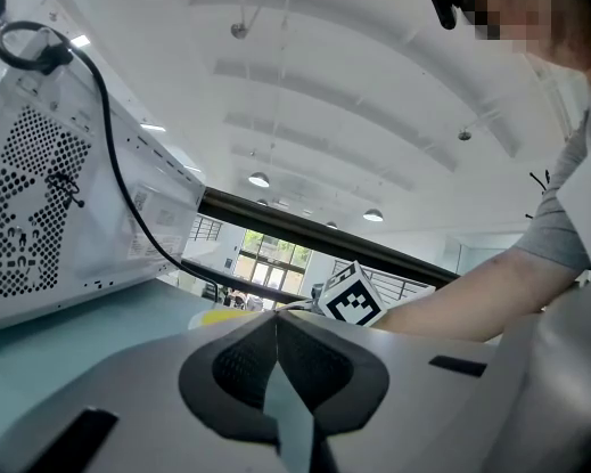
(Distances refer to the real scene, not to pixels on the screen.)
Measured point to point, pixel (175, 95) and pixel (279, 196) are 4.96 metres apart.
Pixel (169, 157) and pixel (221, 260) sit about 6.85 metres from each other.
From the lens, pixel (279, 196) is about 6.57 metres away.
